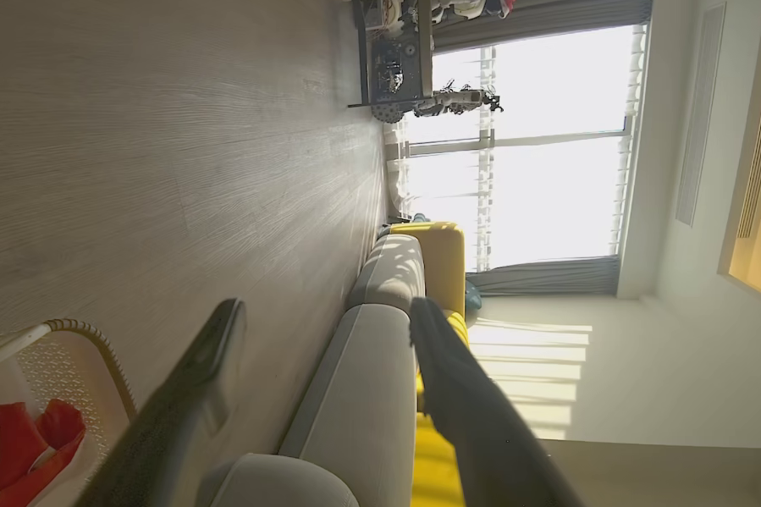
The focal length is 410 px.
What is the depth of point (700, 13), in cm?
292.9
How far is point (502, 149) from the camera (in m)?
3.564
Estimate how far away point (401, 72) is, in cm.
310.3
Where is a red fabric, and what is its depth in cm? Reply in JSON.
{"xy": [23, 445], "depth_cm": 35.5}
